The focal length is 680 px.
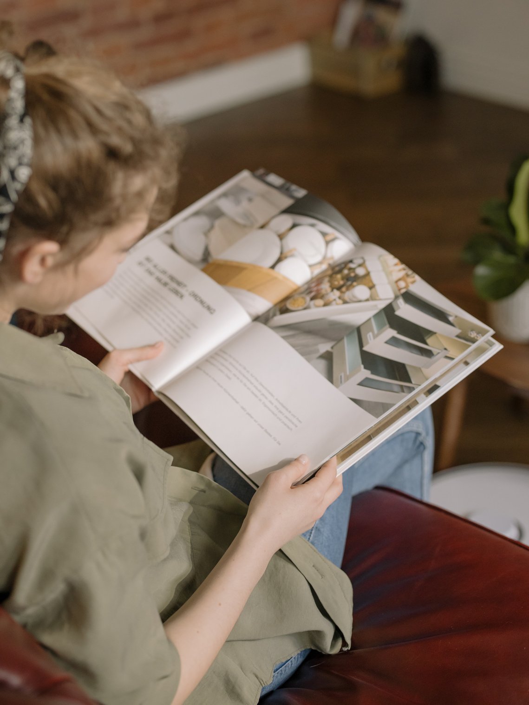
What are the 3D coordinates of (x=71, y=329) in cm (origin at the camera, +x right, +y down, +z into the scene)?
(-30, -3, 105)

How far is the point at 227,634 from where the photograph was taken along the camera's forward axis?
2.07ft

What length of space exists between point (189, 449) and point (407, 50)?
268 cm

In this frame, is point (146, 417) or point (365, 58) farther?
point (365, 58)

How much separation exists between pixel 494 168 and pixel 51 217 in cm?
229

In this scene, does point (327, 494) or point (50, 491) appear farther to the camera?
point (327, 494)

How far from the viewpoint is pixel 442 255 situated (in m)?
2.14

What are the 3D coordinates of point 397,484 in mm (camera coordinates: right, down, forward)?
(211, 209, 1072)

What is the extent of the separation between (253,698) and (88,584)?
0.29 meters

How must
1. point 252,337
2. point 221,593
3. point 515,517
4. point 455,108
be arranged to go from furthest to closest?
point 455,108 → point 515,517 → point 252,337 → point 221,593

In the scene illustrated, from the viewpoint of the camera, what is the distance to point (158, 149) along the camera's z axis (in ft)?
1.99

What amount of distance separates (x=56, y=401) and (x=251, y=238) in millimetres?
549

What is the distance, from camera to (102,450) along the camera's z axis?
546 mm

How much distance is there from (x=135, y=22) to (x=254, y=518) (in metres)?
2.69

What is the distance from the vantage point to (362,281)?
3.12 ft

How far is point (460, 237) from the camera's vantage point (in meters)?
2.21

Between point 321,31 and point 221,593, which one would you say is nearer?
point 221,593

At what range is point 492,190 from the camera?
7.86 ft

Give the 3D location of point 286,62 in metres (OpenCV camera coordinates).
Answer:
(0.11, -1.40, 3.28)

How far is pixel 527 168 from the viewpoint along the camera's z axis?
112 cm

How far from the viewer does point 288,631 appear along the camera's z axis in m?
0.74

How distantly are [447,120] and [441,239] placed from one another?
2.94 ft

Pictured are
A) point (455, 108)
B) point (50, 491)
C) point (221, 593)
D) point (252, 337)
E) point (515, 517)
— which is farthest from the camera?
point (455, 108)
